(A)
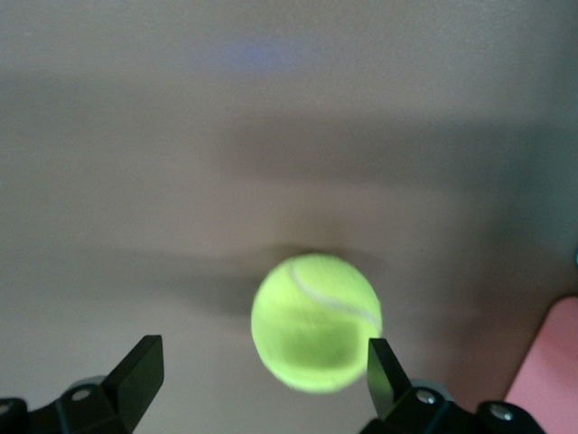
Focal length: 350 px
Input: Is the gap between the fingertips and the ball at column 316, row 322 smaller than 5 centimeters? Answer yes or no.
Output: yes
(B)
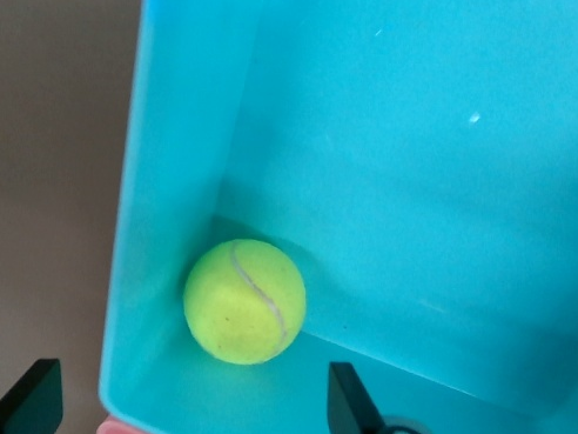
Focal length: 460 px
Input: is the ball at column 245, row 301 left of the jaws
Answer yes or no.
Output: no
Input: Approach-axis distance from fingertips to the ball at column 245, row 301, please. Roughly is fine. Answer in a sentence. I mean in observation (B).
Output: That'd be 6 centimeters.
